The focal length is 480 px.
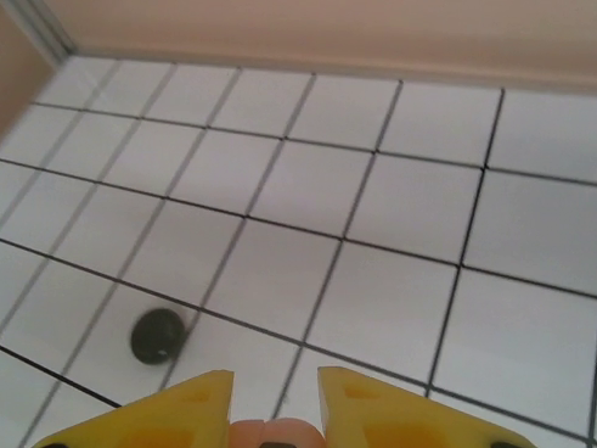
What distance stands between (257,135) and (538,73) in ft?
0.942

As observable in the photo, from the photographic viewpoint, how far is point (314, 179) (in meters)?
0.474

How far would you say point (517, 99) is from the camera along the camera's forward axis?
1.541 ft

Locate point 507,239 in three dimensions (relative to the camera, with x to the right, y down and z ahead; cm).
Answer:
(16.9, 1.2, 39.8)

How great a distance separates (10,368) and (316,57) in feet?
1.528

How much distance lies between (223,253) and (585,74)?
380mm

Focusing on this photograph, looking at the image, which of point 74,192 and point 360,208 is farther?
point 74,192

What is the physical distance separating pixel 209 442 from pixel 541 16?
48.8 centimetres

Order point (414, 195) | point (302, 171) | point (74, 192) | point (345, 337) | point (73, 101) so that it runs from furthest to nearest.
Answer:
point (73, 101)
point (74, 192)
point (302, 171)
point (414, 195)
point (345, 337)

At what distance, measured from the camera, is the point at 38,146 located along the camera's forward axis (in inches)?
23.78

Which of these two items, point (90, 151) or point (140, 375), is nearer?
point (140, 375)

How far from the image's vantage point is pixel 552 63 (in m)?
0.471

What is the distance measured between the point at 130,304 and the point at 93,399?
0.288 ft

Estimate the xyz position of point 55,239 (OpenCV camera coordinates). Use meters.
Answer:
(-0.268, 0.017, 0.511)

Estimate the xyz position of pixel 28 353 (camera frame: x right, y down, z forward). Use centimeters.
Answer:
(-25.8, 12.4, 44.1)

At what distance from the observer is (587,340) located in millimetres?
347

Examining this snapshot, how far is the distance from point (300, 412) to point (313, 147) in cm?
25.6

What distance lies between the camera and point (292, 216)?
1.500 ft

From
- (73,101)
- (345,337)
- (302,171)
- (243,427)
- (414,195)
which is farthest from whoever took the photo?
(73,101)

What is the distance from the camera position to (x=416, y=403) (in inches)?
2.97

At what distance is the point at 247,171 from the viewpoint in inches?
19.64

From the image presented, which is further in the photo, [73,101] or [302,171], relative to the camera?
[73,101]

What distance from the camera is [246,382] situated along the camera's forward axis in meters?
0.382
